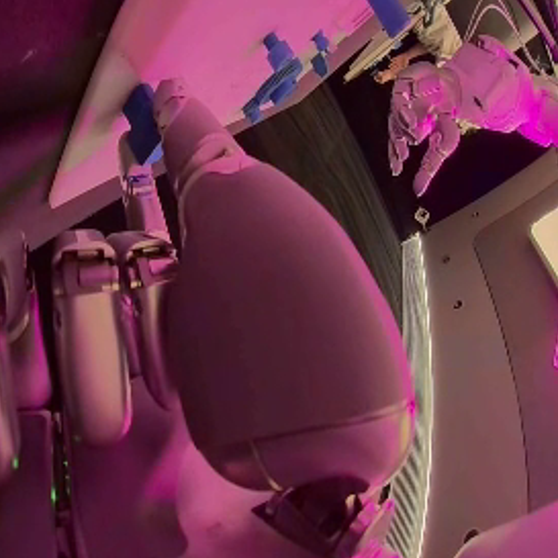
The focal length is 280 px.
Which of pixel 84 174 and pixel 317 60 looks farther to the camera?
pixel 317 60

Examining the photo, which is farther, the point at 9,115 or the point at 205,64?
the point at 205,64

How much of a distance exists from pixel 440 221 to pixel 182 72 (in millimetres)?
3383

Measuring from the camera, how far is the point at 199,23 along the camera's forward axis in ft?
0.23

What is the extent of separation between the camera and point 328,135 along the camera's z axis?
6.697 feet

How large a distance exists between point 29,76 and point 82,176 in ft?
0.30

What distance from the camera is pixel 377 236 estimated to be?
93.21 inches

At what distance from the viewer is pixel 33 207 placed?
12.1cm

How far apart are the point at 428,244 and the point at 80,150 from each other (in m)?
3.23

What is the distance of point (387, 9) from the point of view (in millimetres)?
121

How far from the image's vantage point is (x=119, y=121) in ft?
0.38

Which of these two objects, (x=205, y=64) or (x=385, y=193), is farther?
(x=385, y=193)

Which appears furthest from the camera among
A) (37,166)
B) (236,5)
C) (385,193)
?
(385,193)

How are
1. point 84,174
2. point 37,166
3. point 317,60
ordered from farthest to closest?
point 317,60, point 84,174, point 37,166

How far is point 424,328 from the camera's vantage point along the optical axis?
6.926ft

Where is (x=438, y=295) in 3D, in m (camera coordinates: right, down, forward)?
(1.360, 0.162, 2.235)

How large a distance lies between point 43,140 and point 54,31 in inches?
2.12

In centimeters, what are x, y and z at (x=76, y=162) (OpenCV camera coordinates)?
(-10.6, -4.7, 11.2)

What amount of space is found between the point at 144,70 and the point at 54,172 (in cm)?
9.1

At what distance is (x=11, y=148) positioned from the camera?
2.68 inches

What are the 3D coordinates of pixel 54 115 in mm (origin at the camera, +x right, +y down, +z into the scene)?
(-90, -51, 76)

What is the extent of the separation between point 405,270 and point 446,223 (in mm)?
649

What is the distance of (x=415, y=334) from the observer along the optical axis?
212.6 cm
